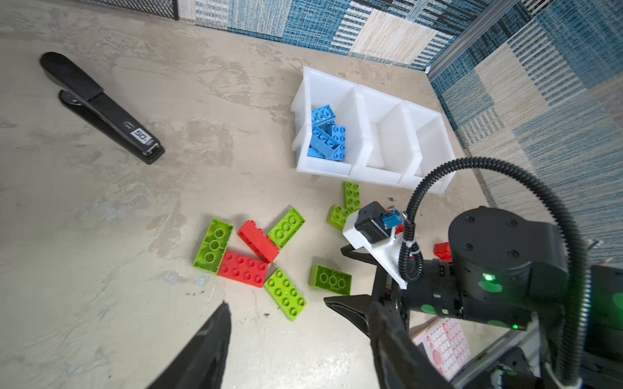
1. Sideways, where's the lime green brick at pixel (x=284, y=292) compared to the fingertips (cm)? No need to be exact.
2 centimeters to the left or so.
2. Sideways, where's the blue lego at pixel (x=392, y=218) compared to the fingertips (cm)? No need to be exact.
10 centimeters to the right or so.
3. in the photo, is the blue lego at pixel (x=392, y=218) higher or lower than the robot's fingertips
The blue lego at pixel (x=392, y=218) is higher in the photo.
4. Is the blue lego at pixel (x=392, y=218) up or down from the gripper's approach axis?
The gripper should go down.
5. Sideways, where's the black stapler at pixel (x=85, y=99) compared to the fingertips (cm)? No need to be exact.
26 centimeters to the left or so.
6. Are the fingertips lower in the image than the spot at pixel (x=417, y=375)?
No.
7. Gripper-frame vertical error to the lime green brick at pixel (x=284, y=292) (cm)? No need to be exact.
The gripper should go 18 centimeters down.
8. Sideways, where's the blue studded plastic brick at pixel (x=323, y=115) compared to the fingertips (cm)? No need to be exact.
5 centimeters to the right or so.
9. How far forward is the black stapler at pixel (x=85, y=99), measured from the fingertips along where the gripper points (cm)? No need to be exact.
Around 23 centimeters to go.
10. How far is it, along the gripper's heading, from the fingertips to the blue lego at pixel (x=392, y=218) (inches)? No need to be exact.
Approx. 5 inches.
